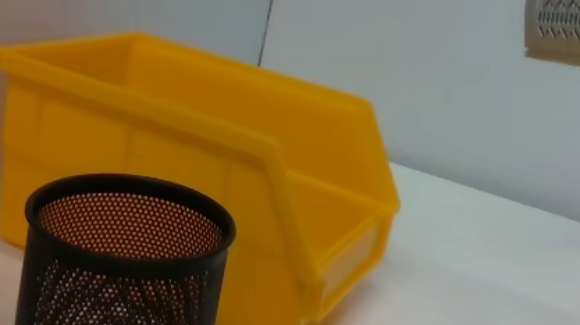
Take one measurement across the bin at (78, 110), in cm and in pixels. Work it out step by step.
Real size ~ 23.5 cm
Edges: (4, 129), (384, 245)
Size in the image = sqrt((384 - 4)**2 + (245 - 129)**2) = 397 px
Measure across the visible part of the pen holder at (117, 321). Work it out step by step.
Real size ~ 7.4 cm
Edges: (20, 292), (215, 313)
Size in the image = sqrt((215 - 20)**2 + (313 - 292)**2) = 196 px
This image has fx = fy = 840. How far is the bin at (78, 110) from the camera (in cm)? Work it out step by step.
Depth = focal length * real size / size in the image = 840 * 23.5 / 397 = 49.7 cm
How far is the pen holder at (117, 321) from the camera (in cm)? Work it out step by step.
Depth = focal length * real size / size in the image = 840 * 7.4 / 196 = 31.7 cm
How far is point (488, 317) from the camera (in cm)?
54.5
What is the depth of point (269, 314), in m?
0.434
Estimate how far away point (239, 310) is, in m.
0.443
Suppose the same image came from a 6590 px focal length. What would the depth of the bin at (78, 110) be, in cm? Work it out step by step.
Depth = focal length * real size / size in the image = 6590 * 23.5 / 397 = 390.1 cm
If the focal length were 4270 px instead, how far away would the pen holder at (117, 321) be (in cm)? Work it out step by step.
Depth = focal length * real size / size in the image = 4270 * 7.4 / 196 = 161.2 cm
